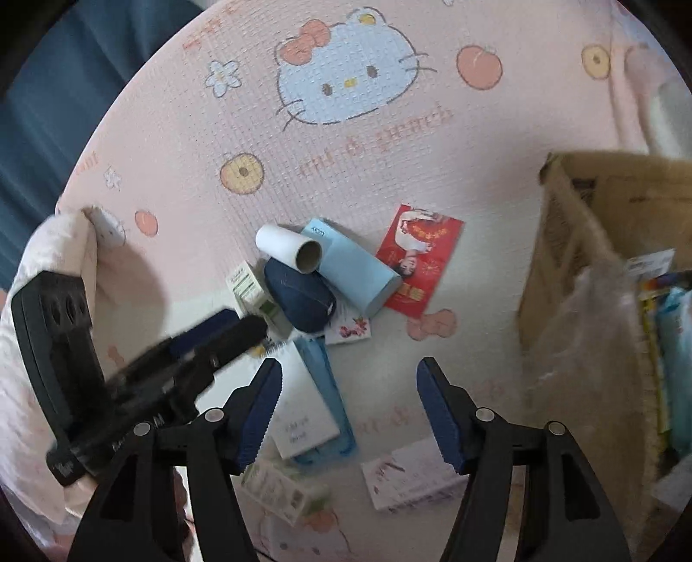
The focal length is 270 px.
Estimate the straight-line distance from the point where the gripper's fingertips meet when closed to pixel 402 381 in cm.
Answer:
15.8

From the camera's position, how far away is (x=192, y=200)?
0.362 m

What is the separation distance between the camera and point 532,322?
18.2 centimetres

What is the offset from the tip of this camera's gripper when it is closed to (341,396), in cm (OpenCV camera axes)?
(-0.6, 8.2, 15.2)

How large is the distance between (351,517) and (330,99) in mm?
483

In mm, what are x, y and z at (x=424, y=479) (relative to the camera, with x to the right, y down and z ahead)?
(74, 180, 200)

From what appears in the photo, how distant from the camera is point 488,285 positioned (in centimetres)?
27.5

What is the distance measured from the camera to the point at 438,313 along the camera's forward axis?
285 millimetres

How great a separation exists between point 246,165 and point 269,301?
0.652ft

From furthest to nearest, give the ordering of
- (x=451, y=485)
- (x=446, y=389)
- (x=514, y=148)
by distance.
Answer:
(x=514, y=148) > (x=451, y=485) > (x=446, y=389)

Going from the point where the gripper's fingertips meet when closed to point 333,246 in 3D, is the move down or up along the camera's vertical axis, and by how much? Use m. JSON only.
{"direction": "up", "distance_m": 0.095}

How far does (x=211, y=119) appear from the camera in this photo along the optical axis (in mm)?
285

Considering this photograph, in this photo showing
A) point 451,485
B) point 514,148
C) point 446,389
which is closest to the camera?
point 446,389

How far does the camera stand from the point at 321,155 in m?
0.324

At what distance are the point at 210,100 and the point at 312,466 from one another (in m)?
0.489

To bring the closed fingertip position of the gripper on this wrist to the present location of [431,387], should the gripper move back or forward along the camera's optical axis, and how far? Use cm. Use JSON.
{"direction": "back", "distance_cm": 3.5}

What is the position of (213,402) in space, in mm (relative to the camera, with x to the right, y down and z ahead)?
(-202, 170, 342)

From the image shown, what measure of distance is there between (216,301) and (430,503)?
1.514 feet

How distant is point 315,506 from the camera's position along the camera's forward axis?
20.2 centimetres

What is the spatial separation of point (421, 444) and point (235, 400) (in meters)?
0.210

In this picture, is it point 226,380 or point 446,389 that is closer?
point 446,389

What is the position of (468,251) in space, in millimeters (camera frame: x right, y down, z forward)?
(152, -48, 305)

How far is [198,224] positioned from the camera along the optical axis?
39.0 centimetres

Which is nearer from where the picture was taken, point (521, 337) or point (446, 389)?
point (446, 389)

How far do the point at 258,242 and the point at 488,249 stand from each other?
12.50 inches

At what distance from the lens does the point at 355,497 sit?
0.213m
